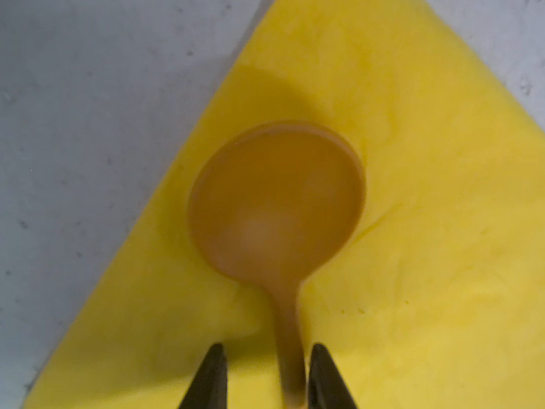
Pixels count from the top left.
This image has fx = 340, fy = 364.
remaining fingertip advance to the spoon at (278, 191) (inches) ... 0.2
